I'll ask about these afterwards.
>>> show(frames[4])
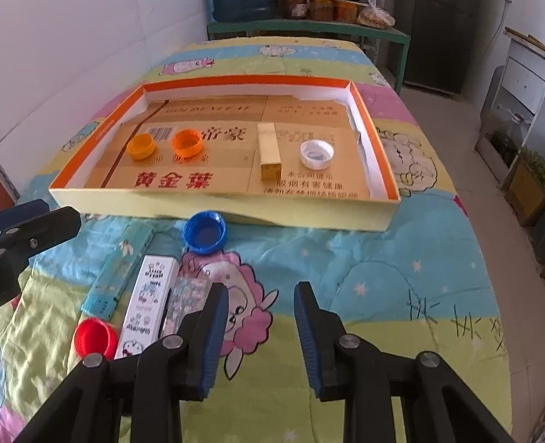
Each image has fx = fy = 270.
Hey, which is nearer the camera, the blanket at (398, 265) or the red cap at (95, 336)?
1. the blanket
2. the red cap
2.
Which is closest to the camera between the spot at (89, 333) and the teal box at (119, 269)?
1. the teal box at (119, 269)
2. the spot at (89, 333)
2.
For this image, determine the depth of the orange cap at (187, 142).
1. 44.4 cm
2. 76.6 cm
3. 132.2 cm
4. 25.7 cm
4.
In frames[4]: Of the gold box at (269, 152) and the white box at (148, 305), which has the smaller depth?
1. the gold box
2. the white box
2.
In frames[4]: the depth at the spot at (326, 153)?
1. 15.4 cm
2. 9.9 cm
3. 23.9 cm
3.
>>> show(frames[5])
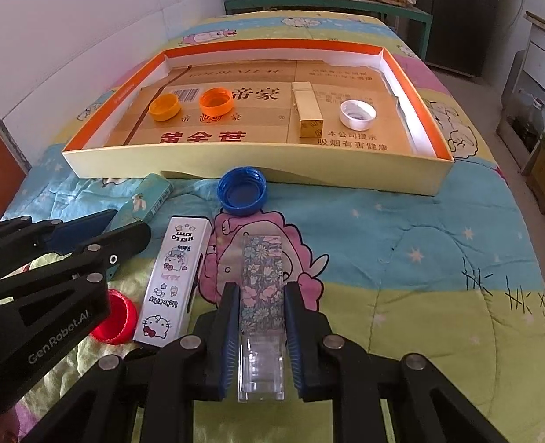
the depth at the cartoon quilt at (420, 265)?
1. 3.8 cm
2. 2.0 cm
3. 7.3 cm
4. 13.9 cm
4.
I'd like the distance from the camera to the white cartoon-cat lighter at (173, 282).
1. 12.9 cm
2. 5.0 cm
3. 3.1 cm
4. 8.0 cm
1.
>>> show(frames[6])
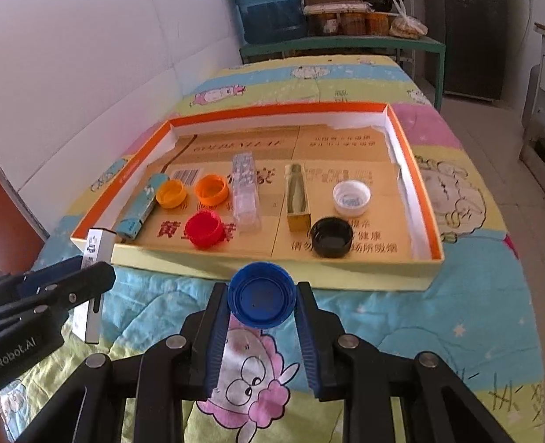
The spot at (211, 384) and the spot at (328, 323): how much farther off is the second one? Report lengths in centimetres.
2.1 cm.
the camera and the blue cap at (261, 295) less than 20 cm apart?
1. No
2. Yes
2.
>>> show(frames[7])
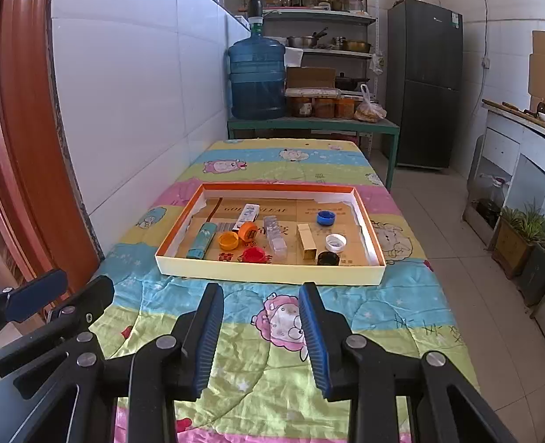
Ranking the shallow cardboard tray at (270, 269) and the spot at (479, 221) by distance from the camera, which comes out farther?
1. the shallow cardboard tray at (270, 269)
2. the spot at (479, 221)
2.
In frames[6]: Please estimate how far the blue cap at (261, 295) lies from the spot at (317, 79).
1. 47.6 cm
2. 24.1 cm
1.
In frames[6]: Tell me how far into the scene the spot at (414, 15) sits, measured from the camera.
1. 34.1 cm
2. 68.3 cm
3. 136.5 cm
3.
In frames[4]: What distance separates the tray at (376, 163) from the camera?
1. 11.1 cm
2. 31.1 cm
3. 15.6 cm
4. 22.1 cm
4.
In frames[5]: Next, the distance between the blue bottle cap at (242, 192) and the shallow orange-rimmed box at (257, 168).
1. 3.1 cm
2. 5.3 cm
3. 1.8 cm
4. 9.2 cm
3.
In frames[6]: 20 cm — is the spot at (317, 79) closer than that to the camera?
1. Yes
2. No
2.
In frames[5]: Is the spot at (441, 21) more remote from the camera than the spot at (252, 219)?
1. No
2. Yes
2.
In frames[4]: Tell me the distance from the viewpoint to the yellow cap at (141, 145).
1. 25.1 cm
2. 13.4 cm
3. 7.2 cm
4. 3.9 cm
1.
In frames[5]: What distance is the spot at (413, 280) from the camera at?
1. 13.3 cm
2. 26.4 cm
1.
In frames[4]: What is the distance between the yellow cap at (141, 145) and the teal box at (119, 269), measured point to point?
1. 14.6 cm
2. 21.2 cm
1.
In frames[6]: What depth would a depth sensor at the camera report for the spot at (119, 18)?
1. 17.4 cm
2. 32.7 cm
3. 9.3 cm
2.
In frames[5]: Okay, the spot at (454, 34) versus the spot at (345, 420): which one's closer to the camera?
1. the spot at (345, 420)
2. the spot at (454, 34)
1.
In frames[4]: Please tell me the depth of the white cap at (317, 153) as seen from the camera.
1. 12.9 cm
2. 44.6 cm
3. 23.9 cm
3.
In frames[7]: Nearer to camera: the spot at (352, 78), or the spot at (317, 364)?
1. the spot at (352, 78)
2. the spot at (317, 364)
2.
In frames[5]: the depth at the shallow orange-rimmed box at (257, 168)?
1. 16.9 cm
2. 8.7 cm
1.
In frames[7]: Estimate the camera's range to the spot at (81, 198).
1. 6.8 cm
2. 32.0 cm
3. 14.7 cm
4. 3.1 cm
2.
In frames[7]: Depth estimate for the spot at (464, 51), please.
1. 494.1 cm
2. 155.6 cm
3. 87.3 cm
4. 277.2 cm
2.
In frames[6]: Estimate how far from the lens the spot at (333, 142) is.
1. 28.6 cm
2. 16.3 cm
1.
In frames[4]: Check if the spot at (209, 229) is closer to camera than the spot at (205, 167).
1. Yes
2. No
1.
